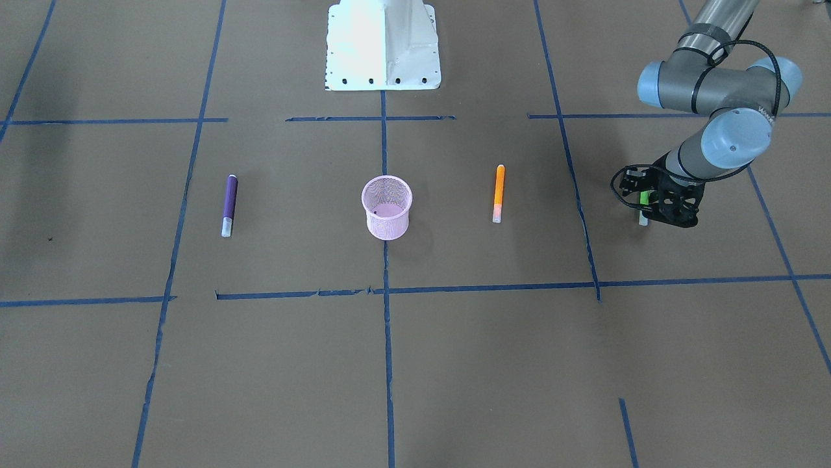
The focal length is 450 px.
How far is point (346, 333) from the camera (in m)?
0.803
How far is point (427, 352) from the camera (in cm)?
78.9
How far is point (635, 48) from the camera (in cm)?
112.4
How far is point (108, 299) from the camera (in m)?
0.807
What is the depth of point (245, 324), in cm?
80.3
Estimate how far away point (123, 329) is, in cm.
78.6
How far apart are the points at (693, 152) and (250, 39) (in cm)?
96.6
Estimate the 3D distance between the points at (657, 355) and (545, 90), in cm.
62.7
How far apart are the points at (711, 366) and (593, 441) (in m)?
0.268
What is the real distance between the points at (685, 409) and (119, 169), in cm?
116.7
